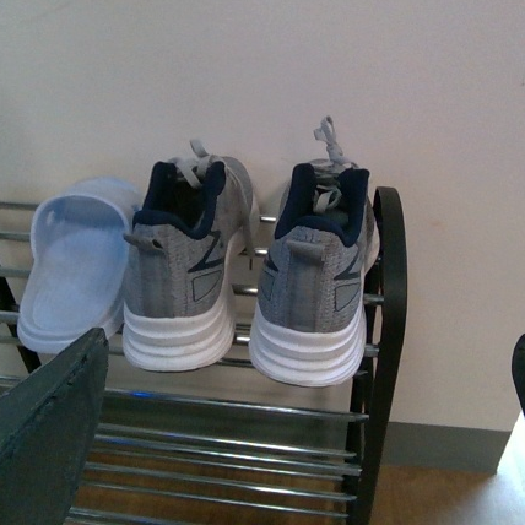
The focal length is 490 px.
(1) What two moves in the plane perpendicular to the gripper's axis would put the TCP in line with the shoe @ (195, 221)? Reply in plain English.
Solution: Move 0.064 m left and 0.100 m down.
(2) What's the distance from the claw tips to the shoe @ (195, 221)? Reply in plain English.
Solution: 0.267 m away.
